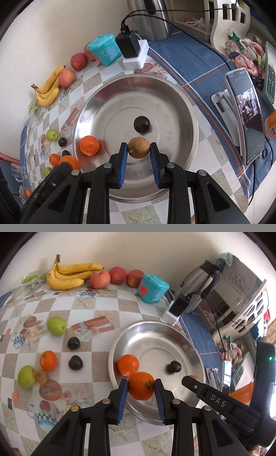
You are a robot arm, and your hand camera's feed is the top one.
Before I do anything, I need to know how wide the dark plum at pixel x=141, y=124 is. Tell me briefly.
roughly 29 millimetres

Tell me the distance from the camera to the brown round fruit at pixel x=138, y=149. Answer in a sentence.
Its depth is about 112 millimetres.

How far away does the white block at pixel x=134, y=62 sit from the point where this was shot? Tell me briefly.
Approximately 236 millimetres.

